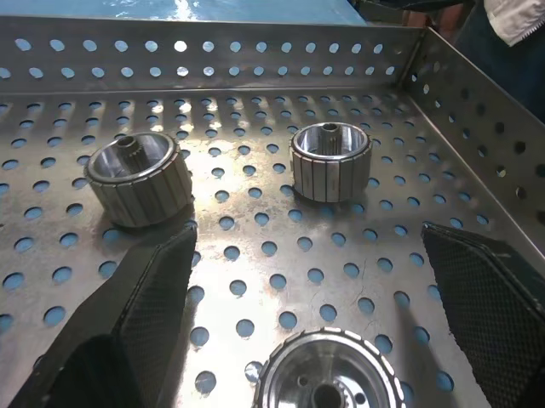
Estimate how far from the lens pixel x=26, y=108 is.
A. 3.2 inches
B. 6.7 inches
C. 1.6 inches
B. 6.7 inches
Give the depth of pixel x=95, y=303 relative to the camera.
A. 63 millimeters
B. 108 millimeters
A. 63 millimeters
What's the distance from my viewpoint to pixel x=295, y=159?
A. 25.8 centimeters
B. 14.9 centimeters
B. 14.9 centimeters
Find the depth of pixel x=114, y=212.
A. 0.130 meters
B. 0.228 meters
A. 0.130 meters
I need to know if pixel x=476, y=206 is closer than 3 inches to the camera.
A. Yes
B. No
B. No
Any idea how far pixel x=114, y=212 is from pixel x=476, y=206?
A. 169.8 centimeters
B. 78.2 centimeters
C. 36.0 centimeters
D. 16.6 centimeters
D. 16.6 centimeters
